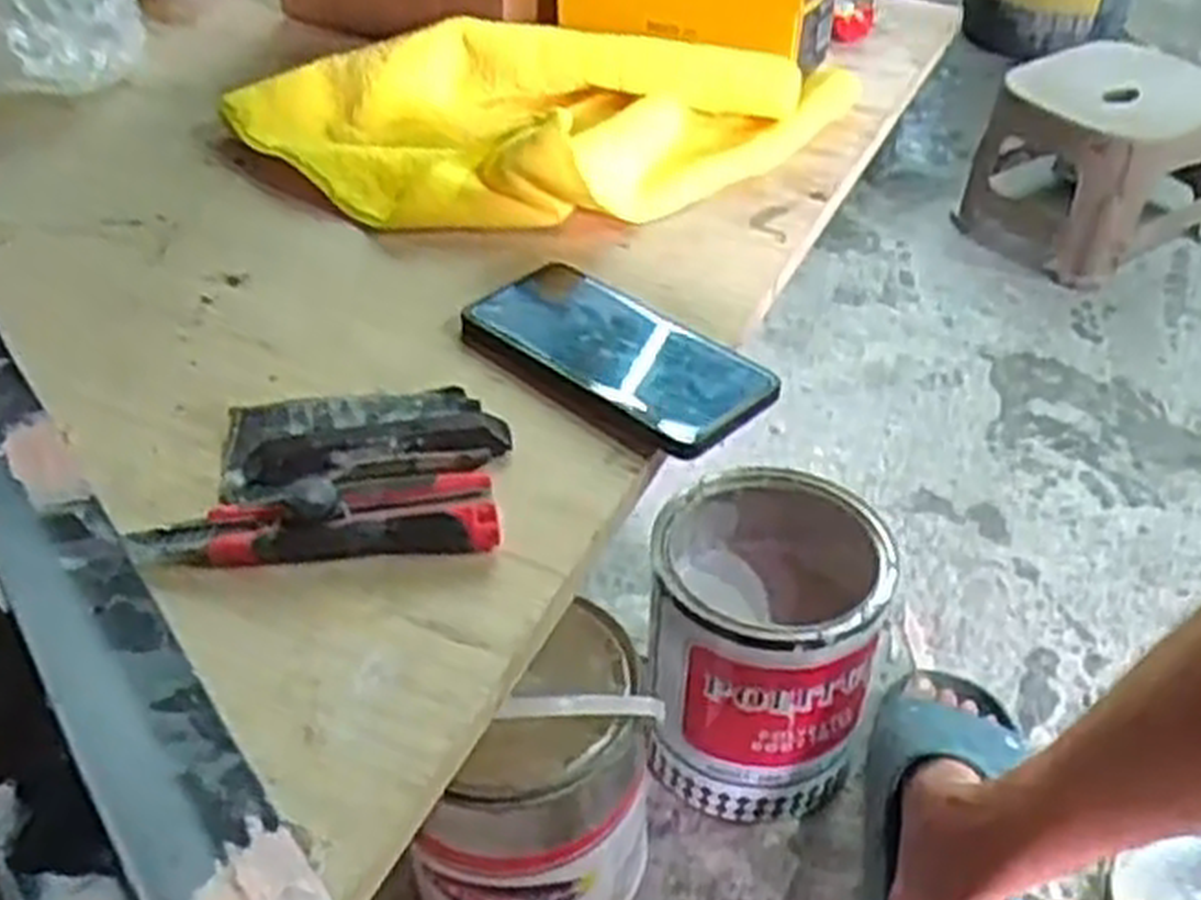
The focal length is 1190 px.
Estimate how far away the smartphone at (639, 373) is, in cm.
61.7
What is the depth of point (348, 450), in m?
0.56
